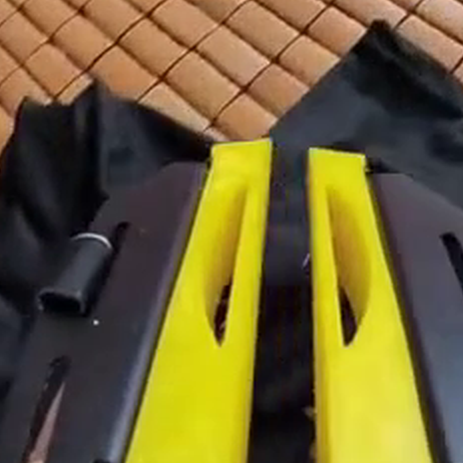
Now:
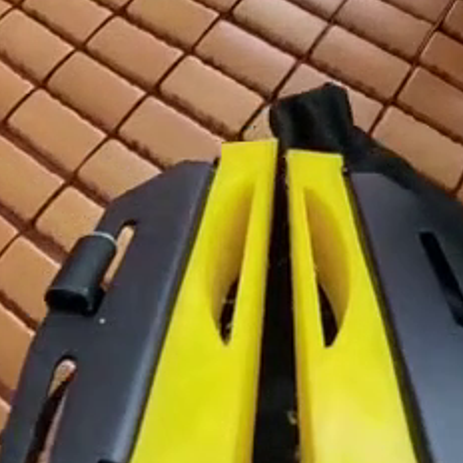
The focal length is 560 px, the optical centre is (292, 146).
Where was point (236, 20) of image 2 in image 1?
out of view
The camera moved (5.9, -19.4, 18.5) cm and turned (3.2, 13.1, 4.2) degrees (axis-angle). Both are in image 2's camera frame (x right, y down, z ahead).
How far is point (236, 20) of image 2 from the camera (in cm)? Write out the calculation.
In image 1: out of view, so can't triangulate
Estimated depth ≈ 25.0 cm
